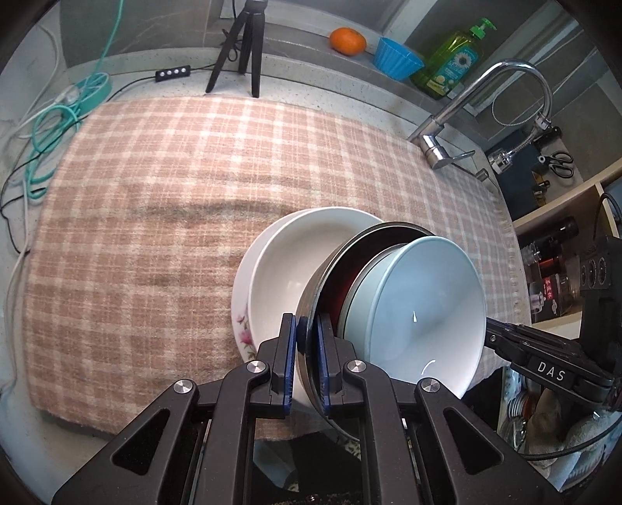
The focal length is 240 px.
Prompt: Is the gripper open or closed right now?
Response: The gripper is partly open, with a gap between its two fingers.

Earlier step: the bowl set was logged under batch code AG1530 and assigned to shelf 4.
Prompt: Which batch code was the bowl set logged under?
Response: The bowl set was logged under batch code AG1530.

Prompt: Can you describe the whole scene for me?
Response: A black gripper reaches over a counter covered with a checked cloth, where several bowls are nested together on their sides. A chrome tap, a green bottle and a round orange item are at the back. Cables lie on the left, and there are shelves with assorted items on the right.

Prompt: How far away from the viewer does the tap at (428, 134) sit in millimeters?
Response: 365

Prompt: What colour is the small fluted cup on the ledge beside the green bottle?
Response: Bright blue

